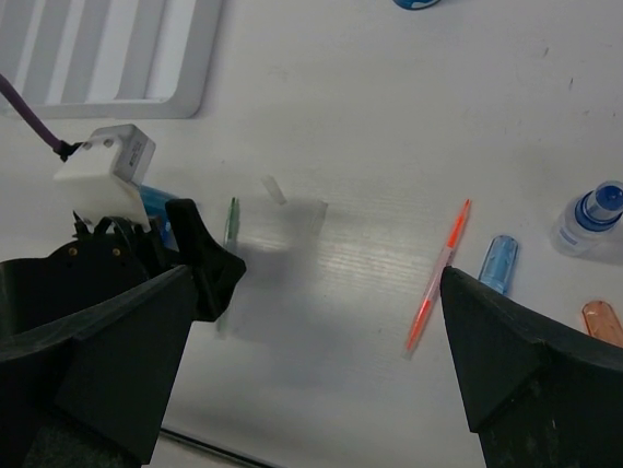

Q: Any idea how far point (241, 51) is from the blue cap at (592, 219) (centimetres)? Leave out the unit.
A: 40.2
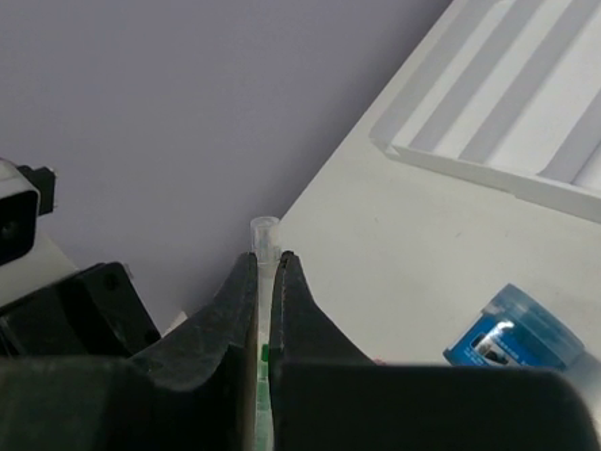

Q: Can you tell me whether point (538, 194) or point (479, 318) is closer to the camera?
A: point (479, 318)
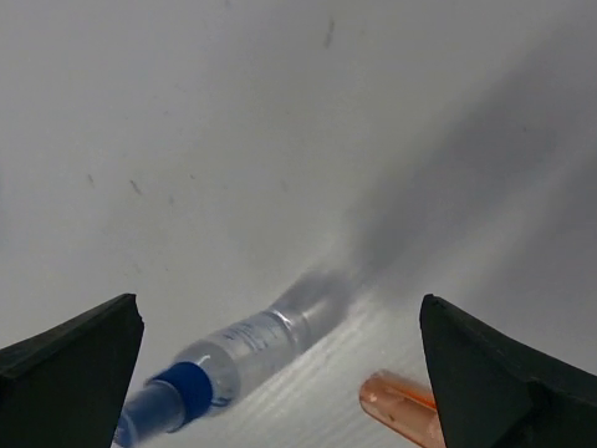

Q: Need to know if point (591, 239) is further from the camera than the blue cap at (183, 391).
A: yes
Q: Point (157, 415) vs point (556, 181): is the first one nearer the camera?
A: yes
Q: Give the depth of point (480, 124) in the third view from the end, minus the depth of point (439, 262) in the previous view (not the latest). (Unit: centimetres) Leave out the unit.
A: -14.3
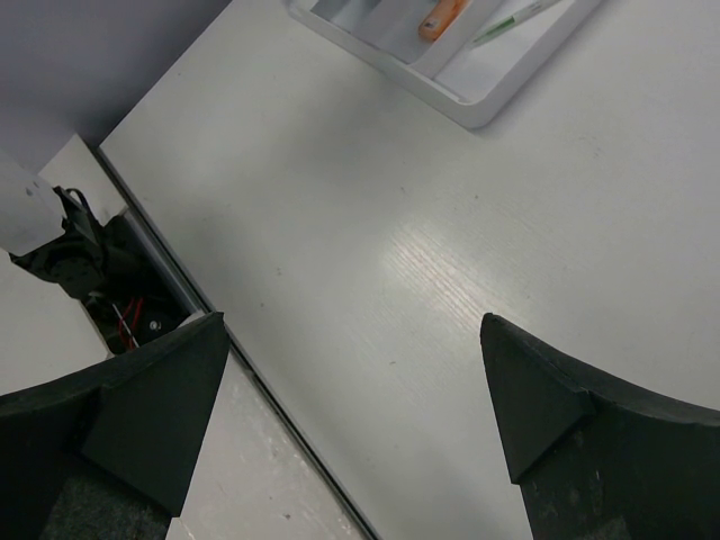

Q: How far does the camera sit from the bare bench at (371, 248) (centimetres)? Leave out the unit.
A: 45.3
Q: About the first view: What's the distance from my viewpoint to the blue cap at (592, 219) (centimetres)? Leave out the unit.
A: 23.4
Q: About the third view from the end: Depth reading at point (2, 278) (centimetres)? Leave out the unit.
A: 22.2
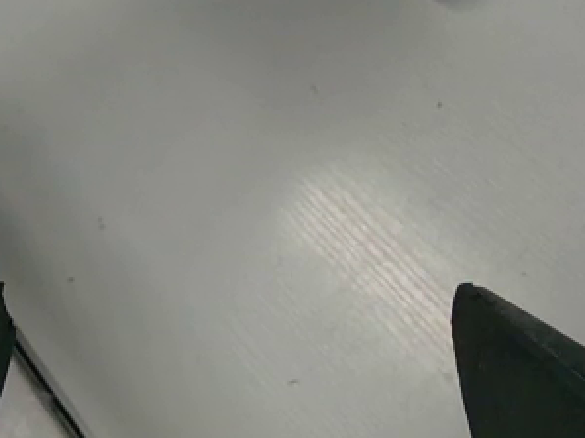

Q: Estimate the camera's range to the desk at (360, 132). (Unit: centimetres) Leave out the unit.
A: 45.9
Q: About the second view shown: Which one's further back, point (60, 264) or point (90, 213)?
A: point (90, 213)
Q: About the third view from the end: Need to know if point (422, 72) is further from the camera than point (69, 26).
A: no
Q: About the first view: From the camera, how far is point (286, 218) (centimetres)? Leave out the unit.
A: 43.0
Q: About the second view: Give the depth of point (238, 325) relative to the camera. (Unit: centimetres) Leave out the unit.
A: 9.4
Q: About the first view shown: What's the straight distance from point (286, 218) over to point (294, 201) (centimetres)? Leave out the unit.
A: 1.8
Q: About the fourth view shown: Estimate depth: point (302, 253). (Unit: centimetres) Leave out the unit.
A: 47.9
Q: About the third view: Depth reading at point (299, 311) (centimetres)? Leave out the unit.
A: 26.6
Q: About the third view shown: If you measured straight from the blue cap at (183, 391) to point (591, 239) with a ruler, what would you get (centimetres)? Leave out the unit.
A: 18.2
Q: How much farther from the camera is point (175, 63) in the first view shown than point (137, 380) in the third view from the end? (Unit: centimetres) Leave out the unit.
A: 20.8
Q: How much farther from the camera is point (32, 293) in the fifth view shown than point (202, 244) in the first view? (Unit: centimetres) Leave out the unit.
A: 15.3
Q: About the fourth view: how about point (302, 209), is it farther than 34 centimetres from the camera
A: yes
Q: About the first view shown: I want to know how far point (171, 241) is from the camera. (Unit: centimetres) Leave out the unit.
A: 34.8
